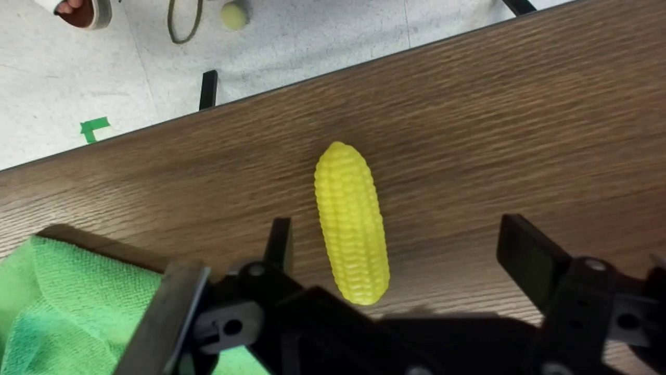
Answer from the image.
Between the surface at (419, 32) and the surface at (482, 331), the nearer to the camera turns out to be the surface at (482, 331).
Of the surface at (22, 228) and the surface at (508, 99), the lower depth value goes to the surface at (508, 99).
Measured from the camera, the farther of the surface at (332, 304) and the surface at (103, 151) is the surface at (103, 151).
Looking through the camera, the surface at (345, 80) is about 0.20 metres away.
